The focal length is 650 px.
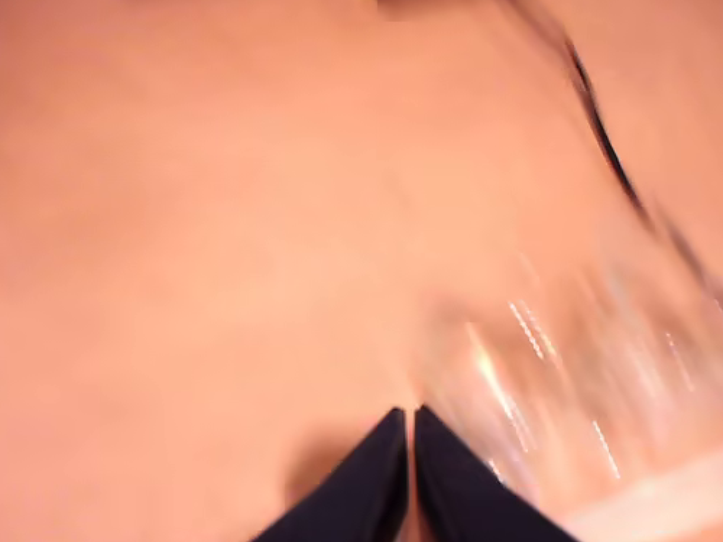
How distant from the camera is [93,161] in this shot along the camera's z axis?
387 millimetres

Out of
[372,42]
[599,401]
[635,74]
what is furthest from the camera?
[372,42]

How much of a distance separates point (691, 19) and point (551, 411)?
0.275 meters

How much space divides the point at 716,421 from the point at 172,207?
11.58 inches

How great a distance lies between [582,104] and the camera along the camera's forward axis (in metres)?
0.382

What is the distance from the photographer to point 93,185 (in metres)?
0.378

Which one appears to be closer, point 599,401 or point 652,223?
point 599,401

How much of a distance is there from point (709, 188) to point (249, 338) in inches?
10.09

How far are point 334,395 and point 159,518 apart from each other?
92 mm

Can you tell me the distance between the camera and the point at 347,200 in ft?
1.187

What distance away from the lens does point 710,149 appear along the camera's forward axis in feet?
1.180

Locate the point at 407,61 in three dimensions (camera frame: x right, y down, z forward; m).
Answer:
(0.028, -0.130, 0.407)

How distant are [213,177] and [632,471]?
0.867 ft

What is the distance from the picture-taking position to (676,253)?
1.085 ft

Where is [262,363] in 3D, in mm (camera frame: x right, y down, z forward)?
(-48, 45, 320)

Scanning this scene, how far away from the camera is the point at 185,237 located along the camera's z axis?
358 millimetres

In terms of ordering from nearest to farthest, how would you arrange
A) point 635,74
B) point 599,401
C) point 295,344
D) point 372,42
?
point 599,401
point 295,344
point 635,74
point 372,42

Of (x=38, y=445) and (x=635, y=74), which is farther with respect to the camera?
(x=635, y=74)

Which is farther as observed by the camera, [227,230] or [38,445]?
[227,230]

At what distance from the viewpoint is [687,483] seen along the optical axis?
0.906 ft

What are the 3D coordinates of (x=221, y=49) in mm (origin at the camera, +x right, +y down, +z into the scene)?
(-87, -140, 423)

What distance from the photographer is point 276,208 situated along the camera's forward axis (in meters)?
0.362

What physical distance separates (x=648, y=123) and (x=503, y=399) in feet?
0.620
